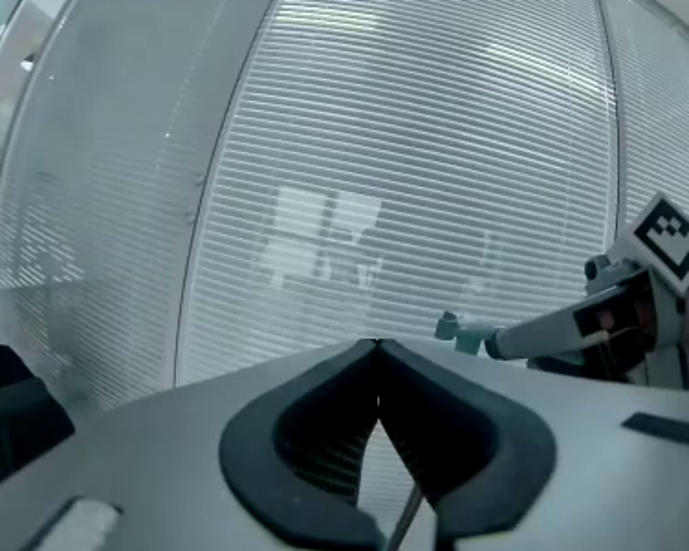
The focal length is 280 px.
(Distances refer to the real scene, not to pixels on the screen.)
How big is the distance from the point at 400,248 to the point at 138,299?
2.308 ft

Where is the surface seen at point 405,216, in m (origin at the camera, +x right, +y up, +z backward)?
(0.141, 0.133, -0.614)

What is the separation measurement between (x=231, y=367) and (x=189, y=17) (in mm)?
1028

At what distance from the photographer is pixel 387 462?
647 mm

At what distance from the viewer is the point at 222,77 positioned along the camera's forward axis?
1.914 ft

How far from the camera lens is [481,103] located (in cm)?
55.5

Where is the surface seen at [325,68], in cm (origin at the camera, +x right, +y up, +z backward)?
(-5.9, 51.8, -57.0)

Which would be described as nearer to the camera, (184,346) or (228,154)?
(228,154)

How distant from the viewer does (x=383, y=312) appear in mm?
650

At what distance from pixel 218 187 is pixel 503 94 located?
78.1 centimetres

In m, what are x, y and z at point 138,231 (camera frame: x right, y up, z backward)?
(-0.557, 0.092, -0.657)

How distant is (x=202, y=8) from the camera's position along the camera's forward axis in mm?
550

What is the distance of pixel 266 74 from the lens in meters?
0.58

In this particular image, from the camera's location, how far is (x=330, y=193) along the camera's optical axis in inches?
24.36

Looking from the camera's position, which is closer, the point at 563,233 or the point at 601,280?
the point at 601,280

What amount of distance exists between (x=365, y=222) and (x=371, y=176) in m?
0.11

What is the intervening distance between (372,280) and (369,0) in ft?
2.56

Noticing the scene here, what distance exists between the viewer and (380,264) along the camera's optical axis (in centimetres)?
63.4

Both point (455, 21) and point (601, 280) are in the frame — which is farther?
point (455, 21)

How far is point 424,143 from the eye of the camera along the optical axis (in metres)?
0.58

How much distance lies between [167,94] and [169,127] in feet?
0.35
